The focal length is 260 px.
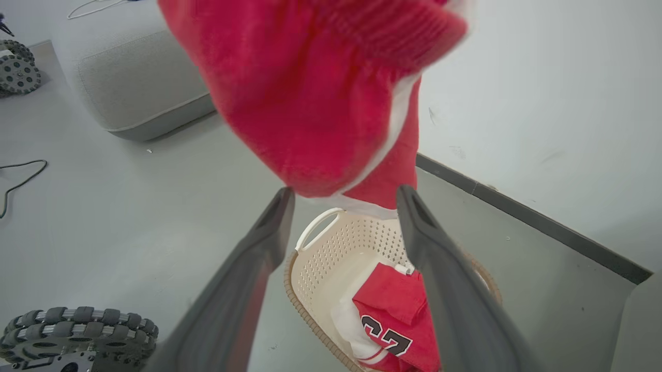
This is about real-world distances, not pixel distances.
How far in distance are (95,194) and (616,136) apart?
3.969 feet

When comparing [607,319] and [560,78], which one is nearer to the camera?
[560,78]

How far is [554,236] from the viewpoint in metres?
0.54

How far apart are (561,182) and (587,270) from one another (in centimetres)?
21.1

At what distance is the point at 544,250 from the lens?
22.07 inches

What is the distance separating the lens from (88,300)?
0.53 meters

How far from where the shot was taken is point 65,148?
0.92m

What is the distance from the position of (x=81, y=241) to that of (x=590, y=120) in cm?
111.0

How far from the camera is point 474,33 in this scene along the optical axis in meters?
0.46

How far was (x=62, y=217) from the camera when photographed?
68.3 centimetres

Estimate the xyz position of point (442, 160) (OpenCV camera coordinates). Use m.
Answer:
(0.294, -0.065, 0.674)

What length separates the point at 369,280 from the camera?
481 millimetres

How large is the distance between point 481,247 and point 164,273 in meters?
0.72

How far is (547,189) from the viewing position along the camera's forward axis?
1.652ft

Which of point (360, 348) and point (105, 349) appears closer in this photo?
point (105, 349)

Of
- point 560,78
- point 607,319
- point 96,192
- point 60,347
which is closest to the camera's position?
point 60,347

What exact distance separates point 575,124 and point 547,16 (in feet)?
0.58

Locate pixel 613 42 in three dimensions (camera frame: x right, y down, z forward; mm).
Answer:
(390, -198, 329)

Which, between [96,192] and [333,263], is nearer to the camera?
[333,263]

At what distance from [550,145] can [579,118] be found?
2.61 inches

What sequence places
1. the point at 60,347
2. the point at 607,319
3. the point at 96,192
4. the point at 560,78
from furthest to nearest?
the point at 96,192, the point at 607,319, the point at 560,78, the point at 60,347

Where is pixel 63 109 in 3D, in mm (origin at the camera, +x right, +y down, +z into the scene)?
(-1182, -336, 1071)

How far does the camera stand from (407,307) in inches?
17.25
